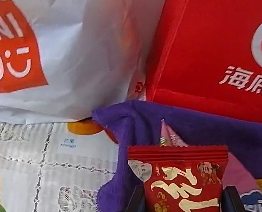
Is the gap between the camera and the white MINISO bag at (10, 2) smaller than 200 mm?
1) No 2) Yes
2

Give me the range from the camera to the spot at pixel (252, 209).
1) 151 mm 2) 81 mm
1

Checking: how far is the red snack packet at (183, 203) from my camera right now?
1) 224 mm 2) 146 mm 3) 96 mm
3

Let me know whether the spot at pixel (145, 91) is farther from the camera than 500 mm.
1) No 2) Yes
1

